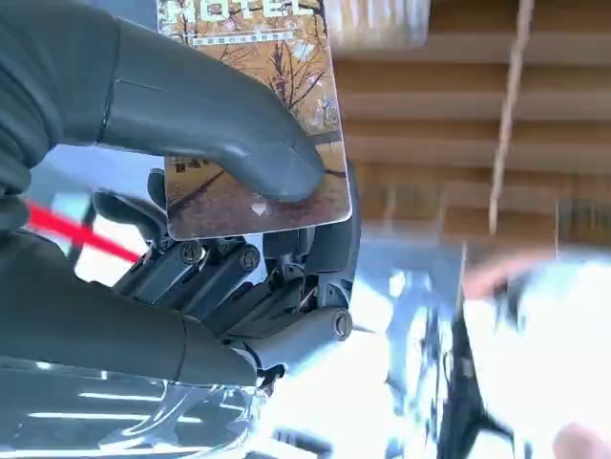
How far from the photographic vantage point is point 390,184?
0.237 m

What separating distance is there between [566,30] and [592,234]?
9.2 cm

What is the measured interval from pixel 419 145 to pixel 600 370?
0.921 metres

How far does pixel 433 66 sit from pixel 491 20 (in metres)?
0.031

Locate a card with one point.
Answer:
[287,68]

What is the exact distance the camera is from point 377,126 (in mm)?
218

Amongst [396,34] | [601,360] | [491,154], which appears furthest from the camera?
[601,360]

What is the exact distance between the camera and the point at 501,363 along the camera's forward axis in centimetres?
93.6

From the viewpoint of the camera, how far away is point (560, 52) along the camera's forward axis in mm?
158

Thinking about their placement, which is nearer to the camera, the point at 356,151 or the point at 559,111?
the point at 559,111

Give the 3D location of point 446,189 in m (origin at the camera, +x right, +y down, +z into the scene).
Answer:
(0.077, -0.022, 0.223)

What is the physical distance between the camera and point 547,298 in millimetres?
918

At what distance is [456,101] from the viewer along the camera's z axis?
187mm

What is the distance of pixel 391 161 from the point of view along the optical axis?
0.230 metres

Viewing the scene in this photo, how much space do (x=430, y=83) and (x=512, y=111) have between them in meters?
0.039

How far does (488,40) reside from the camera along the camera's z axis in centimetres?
16.5

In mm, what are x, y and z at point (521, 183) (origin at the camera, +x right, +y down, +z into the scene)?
(110, -24, 207)

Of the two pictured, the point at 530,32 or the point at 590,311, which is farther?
the point at 590,311
